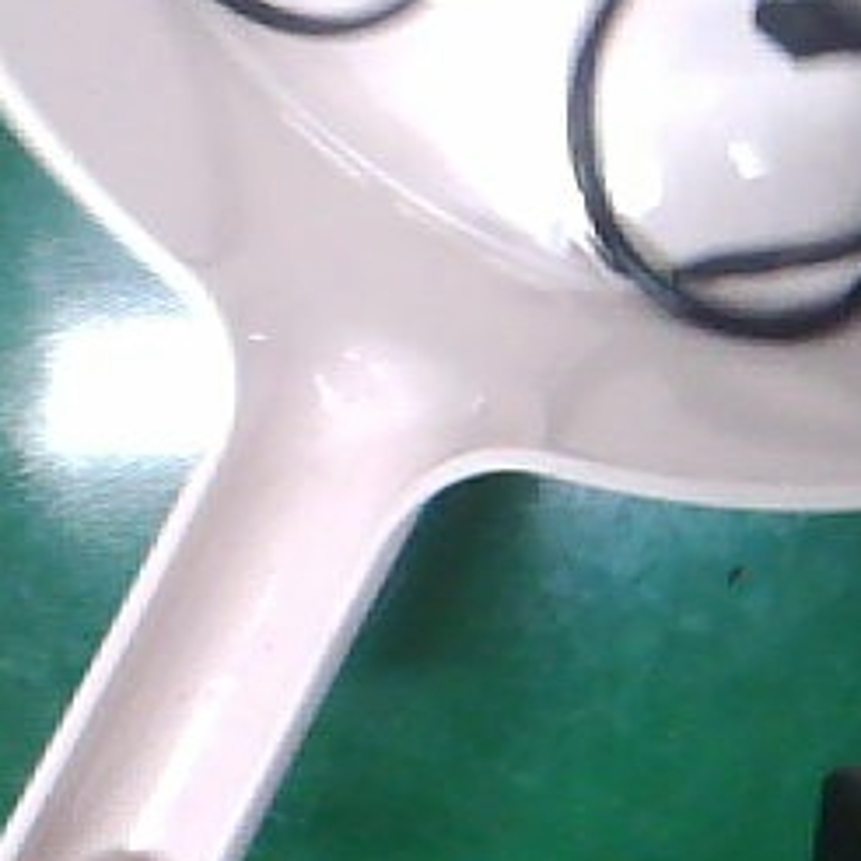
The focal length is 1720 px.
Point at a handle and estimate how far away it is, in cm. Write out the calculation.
Pixel: (138, 813)
Endpoints: (52, 742), (245, 839)
Size in pixels = sqrt((245 - 52)^2 + (839 - 742)^2) = 216 px
Physical size: about 2.9 cm
Distance from the camera = focal length * physical size / size in pixels = 1720 * 2.9 / 216 = 23.1 cm
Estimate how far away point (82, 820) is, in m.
0.242
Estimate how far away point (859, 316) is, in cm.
26.4
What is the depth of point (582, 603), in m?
0.294
